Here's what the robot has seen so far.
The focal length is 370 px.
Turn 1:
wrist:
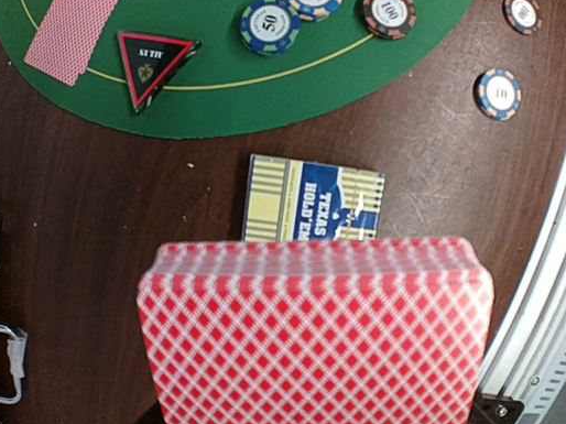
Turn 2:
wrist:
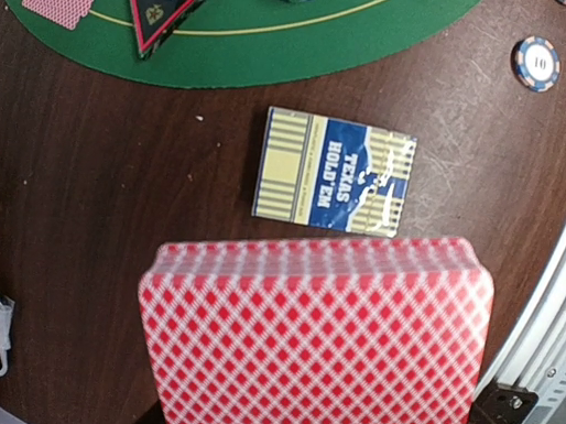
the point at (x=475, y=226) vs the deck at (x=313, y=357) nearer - The deck at (x=313, y=357).
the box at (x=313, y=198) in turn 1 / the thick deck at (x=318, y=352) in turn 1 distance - 188 mm.
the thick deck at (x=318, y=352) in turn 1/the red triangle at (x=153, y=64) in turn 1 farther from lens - The red triangle.
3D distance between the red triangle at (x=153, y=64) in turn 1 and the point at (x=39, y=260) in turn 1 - 193 mm.
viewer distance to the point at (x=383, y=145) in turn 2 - 212 mm.
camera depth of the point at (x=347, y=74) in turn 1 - 248 mm.
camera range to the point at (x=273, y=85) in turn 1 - 250 mm.
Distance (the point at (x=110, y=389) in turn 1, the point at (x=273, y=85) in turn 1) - 299 mm.
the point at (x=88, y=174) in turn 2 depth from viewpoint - 240 mm.
